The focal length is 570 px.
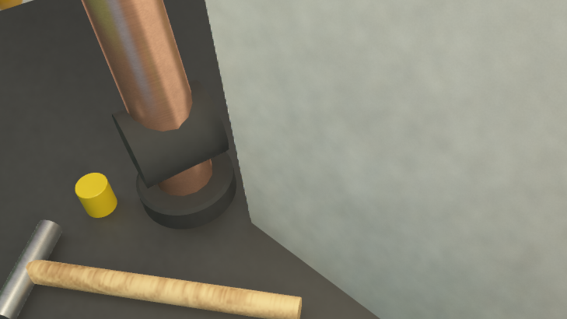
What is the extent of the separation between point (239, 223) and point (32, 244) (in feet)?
0.722

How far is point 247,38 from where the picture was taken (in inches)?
16.43

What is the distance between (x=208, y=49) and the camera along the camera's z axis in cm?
85.4

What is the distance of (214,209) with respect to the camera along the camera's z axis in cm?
63.9

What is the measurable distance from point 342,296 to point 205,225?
175 millimetres

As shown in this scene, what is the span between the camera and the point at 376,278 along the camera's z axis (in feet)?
1.692

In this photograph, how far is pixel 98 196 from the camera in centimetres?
64.3

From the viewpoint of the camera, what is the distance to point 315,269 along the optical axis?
1.978 ft

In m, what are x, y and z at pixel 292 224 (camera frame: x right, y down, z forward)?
(0.009, 0.064, 0.571)

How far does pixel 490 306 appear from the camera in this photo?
1.355ft

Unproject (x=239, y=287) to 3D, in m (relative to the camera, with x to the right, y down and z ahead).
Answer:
(-0.045, 0.132, 0.598)

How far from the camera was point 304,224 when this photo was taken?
55.1cm

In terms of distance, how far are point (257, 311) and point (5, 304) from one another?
0.251 meters

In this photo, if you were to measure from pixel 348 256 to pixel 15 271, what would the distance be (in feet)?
1.128

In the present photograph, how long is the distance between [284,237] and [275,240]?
2.4cm

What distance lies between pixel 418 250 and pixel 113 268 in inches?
13.65

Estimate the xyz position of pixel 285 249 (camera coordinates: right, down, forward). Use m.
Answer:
(0.002, 0.097, 0.623)

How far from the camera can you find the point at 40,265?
604 millimetres
